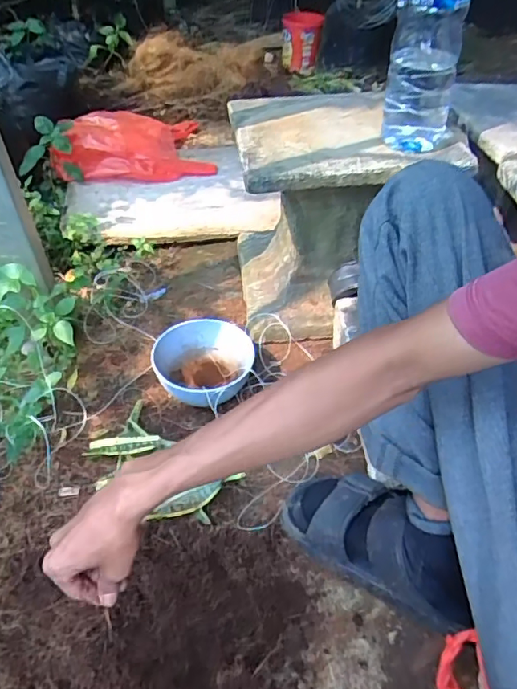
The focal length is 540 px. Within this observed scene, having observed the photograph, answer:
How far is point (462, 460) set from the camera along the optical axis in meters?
0.45

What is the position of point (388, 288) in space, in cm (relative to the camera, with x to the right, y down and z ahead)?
(11.3, -4.9, 47.1)

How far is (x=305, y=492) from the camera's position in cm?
67.1

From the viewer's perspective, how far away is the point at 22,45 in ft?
4.81

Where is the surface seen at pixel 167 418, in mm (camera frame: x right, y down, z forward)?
(-131, 106, 780)

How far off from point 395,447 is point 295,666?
9.98 inches

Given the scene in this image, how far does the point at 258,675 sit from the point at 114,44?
175.5 cm

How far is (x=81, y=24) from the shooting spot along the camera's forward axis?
181.2 centimetres

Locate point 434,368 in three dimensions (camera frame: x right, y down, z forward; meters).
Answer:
(0.122, 0.016, 0.376)

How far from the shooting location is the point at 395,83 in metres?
0.72

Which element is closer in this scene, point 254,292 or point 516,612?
point 516,612

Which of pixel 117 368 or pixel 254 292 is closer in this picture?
pixel 117 368

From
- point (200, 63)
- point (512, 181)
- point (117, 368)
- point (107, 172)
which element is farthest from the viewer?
point (200, 63)

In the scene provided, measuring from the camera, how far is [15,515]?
0.68 m

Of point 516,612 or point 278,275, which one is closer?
point 516,612

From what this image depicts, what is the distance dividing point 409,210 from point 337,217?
0.39m

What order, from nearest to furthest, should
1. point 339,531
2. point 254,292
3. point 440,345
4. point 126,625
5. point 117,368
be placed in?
point 440,345
point 126,625
point 339,531
point 117,368
point 254,292

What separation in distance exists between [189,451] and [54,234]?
2.725 feet

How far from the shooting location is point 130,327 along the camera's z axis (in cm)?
91.2

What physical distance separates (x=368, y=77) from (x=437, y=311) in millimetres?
1493

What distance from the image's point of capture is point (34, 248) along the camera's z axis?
76.6 cm

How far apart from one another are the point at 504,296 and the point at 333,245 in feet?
1.82

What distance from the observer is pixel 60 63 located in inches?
56.94
